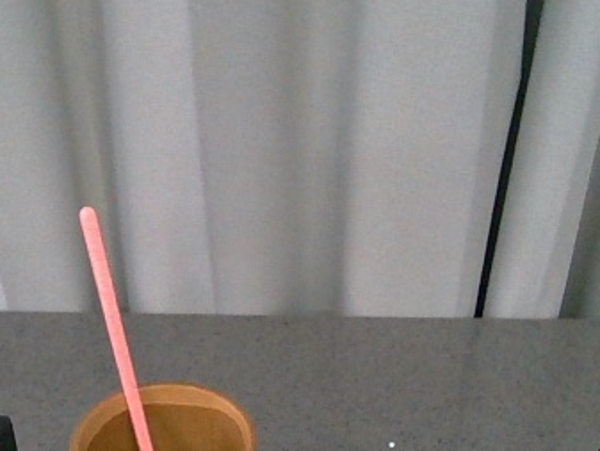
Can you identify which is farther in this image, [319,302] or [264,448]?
[319,302]

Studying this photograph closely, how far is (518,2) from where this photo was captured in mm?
528

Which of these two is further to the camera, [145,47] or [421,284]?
[421,284]

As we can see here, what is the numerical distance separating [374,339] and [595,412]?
0.573ft

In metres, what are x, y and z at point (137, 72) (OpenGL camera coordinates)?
(-0.121, 0.114, -0.529)

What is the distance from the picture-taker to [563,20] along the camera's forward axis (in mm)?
533

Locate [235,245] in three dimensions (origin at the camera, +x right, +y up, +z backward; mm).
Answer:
(-55, -17, -602)

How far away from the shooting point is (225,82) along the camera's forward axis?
0.535 meters

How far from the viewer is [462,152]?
56.8cm

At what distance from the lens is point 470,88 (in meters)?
0.544

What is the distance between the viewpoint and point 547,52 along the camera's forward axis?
548 mm

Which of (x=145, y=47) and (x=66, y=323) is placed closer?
(x=145, y=47)

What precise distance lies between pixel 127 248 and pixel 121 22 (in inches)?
7.66

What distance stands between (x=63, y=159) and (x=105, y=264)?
278mm

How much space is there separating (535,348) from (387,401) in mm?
149

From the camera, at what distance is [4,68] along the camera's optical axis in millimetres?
519

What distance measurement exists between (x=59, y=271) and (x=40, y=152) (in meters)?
0.112

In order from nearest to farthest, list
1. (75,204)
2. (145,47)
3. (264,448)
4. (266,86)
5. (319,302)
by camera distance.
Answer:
(264,448) < (145,47) < (266,86) < (75,204) < (319,302)

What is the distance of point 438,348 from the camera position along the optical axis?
59.3cm

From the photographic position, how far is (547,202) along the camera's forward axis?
593 millimetres

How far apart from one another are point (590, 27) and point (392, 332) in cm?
27.4

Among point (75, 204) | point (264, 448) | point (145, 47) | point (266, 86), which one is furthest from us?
point (75, 204)

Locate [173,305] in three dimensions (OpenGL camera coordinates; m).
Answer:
(-0.114, -0.072, -0.626)
